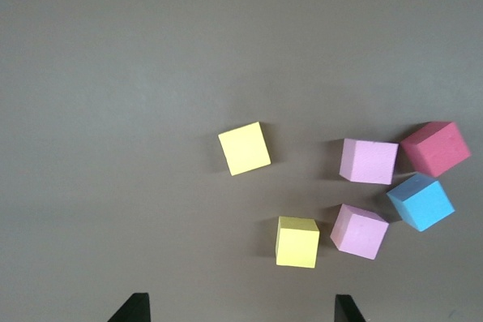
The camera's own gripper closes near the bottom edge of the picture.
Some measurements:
Under 60 centimeters from my fingertips to the yellow block at pixel (244, 145)? Yes.
Under 60 centimeters from my fingertips to the blue block at pixel (420, 199)? Yes.
Under 20 centimeters from my fingertips to the pink block at pixel (359, 230)? No.
